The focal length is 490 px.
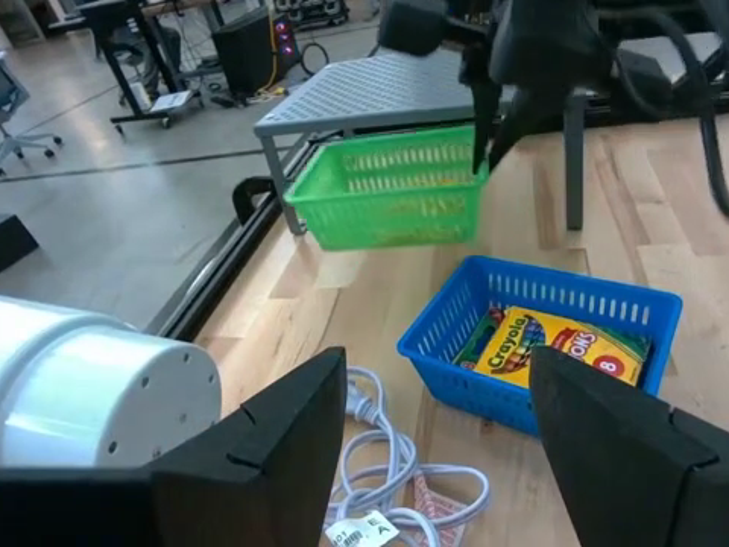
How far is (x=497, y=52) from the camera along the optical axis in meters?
0.262

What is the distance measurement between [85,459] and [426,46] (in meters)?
0.284

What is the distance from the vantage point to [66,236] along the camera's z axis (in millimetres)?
3024

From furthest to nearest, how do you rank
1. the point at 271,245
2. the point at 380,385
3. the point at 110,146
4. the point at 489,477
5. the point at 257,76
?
1. the point at 257,76
2. the point at 110,146
3. the point at 271,245
4. the point at 380,385
5. the point at 489,477

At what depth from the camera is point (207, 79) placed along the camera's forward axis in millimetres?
4895

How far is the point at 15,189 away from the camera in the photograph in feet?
12.819

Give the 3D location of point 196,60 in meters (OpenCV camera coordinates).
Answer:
(-1.656, -2.114, 4.982)

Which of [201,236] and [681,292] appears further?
[201,236]

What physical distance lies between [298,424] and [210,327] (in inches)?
17.27

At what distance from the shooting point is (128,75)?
4.700m

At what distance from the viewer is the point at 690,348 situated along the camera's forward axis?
33.1 centimetres

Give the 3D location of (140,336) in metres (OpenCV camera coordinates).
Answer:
(-0.112, 0.032, 0.254)

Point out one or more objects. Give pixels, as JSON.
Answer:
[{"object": "crayon box", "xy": [544, 336]}]

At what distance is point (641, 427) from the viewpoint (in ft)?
0.216

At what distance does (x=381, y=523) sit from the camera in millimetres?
227

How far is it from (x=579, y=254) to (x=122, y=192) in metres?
3.532

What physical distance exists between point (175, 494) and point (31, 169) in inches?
199.18

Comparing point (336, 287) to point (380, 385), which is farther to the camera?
point (336, 287)
